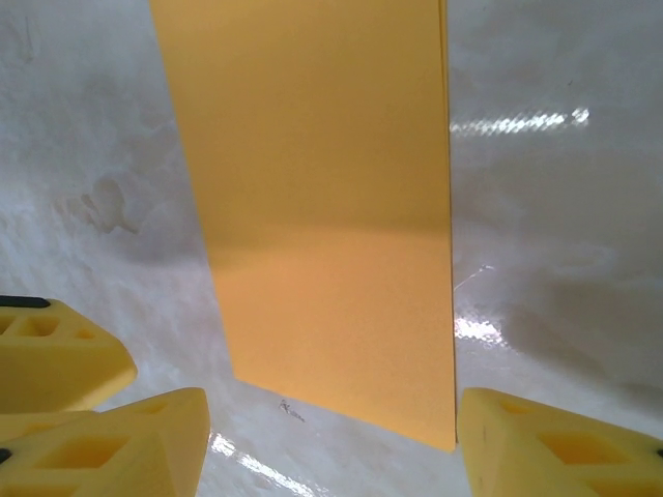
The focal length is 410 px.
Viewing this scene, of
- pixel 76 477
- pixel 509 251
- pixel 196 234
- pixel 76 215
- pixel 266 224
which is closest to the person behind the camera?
pixel 76 477

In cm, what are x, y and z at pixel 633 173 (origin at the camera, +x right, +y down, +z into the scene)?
(5.9, -1.5, 7.8)

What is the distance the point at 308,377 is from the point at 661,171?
12.1cm

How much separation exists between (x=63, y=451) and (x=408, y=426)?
0.10 metres

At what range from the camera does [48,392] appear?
0.384ft

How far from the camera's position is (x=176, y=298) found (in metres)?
0.18

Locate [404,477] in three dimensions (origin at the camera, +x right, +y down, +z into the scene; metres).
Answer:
(0.025, 0.078, 0.141)

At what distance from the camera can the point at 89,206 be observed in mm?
202

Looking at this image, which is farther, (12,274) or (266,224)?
(12,274)

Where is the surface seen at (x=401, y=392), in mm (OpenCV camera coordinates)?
(22, 44, 129)

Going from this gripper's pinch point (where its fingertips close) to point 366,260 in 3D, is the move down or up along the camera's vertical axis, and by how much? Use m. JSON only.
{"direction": "up", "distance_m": 0.033}

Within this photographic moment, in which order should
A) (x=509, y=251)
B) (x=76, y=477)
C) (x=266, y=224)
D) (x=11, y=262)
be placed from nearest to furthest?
(x=76, y=477)
(x=509, y=251)
(x=266, y=224)
(x=11, y=262)

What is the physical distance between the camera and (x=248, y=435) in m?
0.19

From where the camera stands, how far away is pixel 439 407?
0.402 ft

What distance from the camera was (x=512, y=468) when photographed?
67 mm

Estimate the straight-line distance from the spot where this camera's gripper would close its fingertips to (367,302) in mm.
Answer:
39

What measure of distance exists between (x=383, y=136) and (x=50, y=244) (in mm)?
234

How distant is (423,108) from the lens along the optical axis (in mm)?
96

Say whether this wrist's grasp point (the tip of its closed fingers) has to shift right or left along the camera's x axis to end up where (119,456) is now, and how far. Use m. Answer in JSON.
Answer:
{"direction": "left", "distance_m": 0.033}

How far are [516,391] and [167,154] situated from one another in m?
0.14

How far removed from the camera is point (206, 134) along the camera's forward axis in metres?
0.14

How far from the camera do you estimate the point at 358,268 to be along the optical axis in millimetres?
123

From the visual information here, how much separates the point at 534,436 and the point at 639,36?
0.07 m

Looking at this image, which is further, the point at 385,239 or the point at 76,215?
the point at 76,215

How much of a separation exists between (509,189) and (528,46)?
29 mm

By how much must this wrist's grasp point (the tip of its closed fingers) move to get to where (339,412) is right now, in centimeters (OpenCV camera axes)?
(0.2, 2.3, 5.5)

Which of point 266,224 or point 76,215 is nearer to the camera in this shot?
point 266,224
